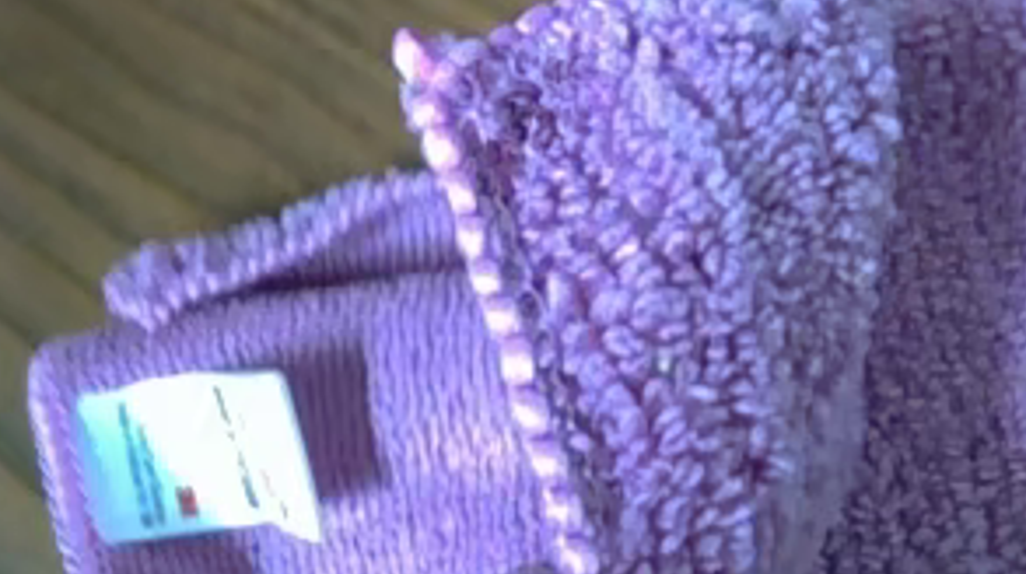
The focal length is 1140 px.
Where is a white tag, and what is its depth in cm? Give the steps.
Pixel: (194, 456)
Edges: (82, 456), (302, 456)
Size in the image = 302 - 82 = 220 px
True size ≈ 2.9 cm
Distance = focal length * true size / size in the image = 1140 * 2.9 / 220 = 15.0 cm
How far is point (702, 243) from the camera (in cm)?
9.5
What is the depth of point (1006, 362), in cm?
11.2
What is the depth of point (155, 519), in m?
0.145
